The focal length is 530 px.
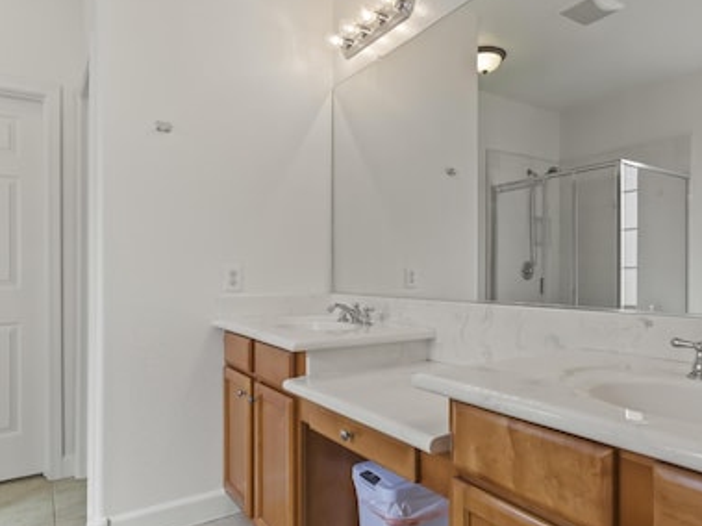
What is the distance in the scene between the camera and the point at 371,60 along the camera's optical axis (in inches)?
96.1

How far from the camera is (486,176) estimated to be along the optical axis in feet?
5.84

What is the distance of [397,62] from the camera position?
2.27 metres

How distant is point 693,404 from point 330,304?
1.90m

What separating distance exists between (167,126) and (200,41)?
1.37 feet

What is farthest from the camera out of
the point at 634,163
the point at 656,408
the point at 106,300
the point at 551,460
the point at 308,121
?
the point at 308,121

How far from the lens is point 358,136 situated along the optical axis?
8.33 feet

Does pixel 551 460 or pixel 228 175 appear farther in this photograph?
pixel 228 175

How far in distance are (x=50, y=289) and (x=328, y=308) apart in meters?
1.46

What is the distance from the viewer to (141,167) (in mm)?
2308

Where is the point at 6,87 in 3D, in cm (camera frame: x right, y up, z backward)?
(-169, 87, -293)

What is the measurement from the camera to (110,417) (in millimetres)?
2227

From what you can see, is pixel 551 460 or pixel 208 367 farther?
pixel 208 367

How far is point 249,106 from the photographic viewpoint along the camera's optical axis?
254 centimetres

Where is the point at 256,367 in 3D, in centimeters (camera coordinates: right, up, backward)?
(-34, -40, -204)

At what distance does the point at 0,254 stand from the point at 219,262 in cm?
129

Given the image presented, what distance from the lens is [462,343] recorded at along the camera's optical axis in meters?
1.85

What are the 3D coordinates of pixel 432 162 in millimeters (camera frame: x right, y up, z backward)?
(334, 402, -2086)

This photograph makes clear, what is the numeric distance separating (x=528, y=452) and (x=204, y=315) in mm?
1834

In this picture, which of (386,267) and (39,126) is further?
(39,126)

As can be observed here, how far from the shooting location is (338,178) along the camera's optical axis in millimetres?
2705

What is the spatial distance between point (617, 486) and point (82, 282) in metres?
2.91

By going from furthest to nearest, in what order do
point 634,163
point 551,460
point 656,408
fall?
point 634,163 → point 656,408 → point 551,460
